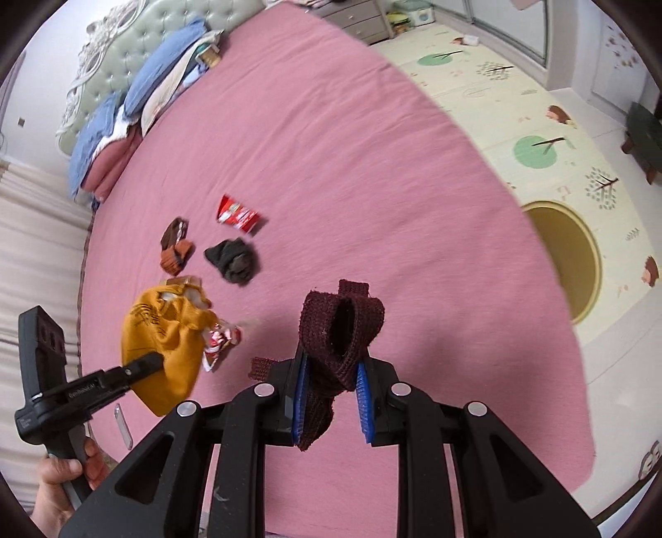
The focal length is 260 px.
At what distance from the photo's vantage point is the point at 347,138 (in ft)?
1.099

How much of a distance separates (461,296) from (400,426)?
0.661 ft

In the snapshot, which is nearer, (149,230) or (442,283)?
(442,283)

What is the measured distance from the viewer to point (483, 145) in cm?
72.3

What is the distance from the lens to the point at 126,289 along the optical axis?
58.7 centimetres

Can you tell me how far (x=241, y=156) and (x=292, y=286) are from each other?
11.90 inches

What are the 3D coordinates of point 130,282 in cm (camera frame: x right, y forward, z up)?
(-58.1, 57.7, -1.2)

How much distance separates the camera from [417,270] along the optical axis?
25.6cm

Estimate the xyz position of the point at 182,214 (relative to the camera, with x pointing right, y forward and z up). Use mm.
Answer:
(-332, 493, 144)

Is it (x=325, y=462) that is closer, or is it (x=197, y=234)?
(x=325, y=462)

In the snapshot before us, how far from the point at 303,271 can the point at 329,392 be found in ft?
0.731

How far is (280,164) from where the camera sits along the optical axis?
1.245 feet

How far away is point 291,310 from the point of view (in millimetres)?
310

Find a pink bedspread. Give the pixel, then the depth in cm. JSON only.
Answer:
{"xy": [372, 166], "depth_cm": 30.7}

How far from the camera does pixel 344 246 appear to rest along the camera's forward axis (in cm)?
29.9

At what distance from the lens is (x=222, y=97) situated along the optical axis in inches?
23.06

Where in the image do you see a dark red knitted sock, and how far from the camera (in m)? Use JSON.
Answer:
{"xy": [337, 331], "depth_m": 0.103}

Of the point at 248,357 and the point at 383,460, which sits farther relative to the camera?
the point at 248,357

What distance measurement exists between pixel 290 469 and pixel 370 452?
0.116 metres

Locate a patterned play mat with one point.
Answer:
(579, 145)
